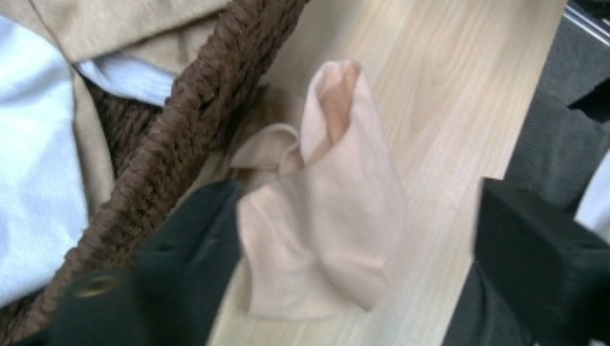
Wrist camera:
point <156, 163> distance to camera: 9.6 centimeters
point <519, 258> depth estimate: 7.9 centimeters
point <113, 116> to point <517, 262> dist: 19.0 centimeters
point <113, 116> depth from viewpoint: 19.4 centimeters
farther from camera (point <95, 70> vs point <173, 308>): Point <95, 70>
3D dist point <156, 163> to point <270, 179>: 11.8 centimeters
